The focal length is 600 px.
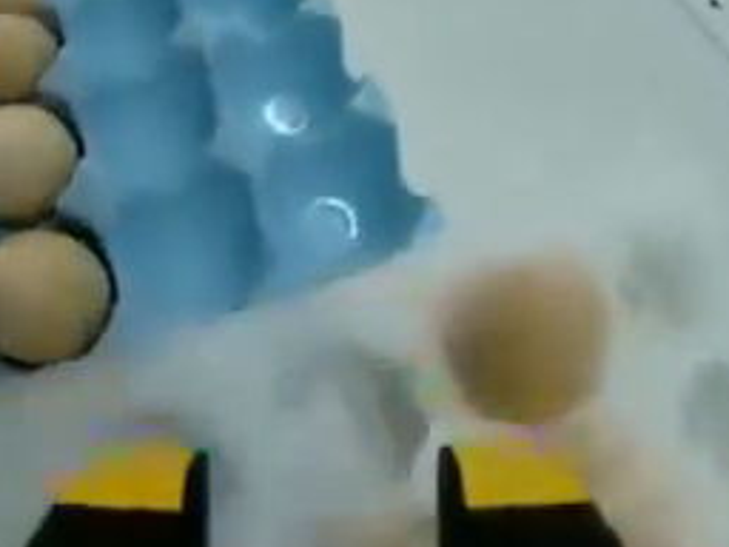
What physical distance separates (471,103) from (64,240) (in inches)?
6.30

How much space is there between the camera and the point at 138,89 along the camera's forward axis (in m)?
0.19

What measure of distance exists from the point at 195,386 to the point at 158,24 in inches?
5.37

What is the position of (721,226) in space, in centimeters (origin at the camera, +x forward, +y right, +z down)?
(18.6, 12.7, -1.1)

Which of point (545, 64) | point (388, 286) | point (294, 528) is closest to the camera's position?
point (294, 528)

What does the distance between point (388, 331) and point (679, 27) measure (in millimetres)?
229

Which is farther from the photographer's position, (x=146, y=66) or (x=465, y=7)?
(x=465, y=7)

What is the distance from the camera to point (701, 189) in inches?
7.46

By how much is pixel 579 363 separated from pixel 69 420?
0.431 ft

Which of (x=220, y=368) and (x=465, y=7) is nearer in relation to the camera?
(x=220, y=368)

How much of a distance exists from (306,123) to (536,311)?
0.10 metres

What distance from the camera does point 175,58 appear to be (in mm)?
187

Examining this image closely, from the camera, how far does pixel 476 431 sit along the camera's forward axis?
0.15 metres

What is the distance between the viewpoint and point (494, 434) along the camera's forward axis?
0.15 metres

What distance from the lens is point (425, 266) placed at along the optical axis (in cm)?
16.7

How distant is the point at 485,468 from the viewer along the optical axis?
0.10 m

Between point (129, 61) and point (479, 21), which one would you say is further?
point (479, 21)

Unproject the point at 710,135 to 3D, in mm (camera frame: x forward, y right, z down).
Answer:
(233, 157, -55)

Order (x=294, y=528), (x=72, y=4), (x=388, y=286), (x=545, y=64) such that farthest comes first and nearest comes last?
(x=545, y=64) > (x=72, y=4) > (x=388, y=286) > (x=294, y=528)

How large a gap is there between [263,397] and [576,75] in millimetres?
188

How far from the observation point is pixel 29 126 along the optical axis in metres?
0.16

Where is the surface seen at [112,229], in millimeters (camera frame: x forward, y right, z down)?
(165, -74, -11)

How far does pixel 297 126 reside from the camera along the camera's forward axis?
0.19 meters
